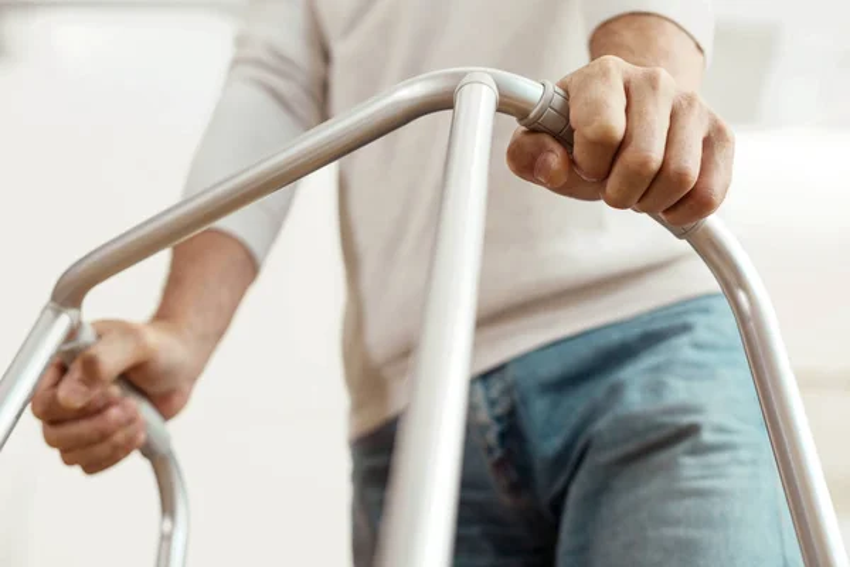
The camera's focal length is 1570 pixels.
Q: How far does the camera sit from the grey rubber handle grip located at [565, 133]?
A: 82.1 cm
